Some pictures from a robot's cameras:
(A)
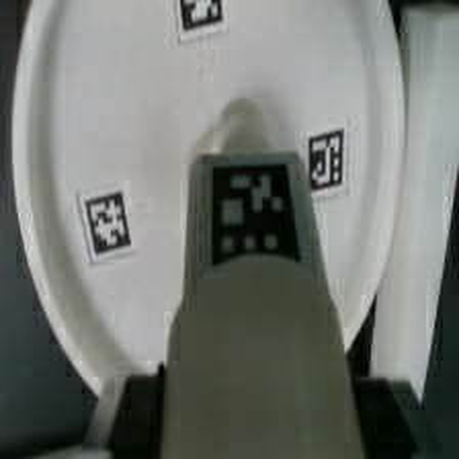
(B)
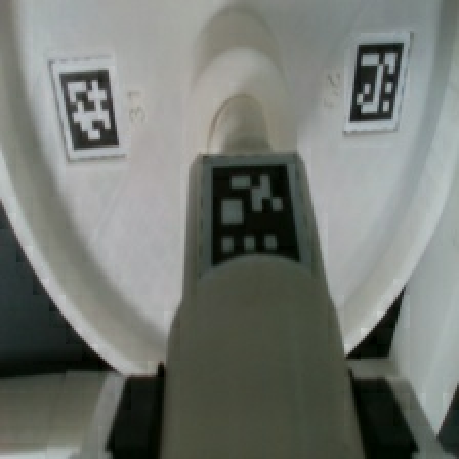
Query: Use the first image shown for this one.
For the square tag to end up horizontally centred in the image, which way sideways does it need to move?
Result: right
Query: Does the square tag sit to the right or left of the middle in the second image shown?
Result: right
